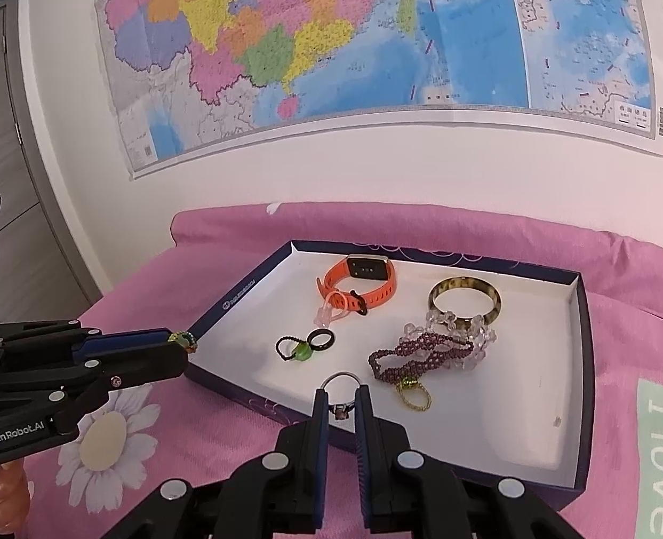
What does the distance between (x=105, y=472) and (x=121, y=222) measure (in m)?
0.866

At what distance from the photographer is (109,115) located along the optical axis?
23.49 inches

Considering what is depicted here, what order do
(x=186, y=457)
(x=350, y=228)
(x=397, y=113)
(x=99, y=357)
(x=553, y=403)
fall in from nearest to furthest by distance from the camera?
(x=99, y=357) → (x=553, y=403) → (x=186, y=457) → (x=397, y=113) → (x=350, y=228)

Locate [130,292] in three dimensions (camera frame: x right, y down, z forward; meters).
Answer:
(-0.307, 0.025, 0.433)

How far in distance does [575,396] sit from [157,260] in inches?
23.63

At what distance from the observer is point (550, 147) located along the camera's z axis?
0.249 meters

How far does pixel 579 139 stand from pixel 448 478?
0.318 meters

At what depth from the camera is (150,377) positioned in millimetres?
130

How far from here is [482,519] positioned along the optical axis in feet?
0.181

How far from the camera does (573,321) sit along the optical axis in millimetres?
205

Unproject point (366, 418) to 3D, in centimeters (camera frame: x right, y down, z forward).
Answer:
(1.1, 4.6, 9.4)

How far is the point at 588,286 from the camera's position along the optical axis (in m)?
0.258

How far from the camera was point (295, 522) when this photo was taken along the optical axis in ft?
0.192

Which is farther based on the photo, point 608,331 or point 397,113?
point 397,113

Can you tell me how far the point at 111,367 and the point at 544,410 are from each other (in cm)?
23.9

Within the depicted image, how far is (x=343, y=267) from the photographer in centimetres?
32.0

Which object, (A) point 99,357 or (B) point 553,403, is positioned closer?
(A) point 99,357
